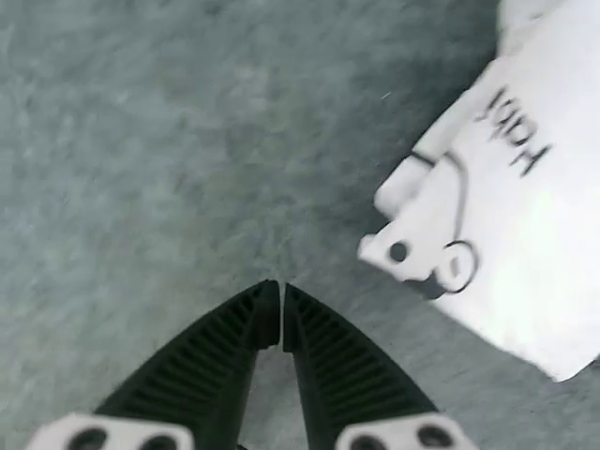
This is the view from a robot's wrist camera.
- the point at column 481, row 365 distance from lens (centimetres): 27.3
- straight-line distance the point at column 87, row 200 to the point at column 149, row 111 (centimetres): 6.1
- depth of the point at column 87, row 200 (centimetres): 23.3
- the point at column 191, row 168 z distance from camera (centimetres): 23.1
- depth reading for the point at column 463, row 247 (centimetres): 20.9
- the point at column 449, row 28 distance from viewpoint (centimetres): 21.8
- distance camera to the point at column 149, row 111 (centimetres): 22.2
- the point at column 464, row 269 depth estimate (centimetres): 21.2
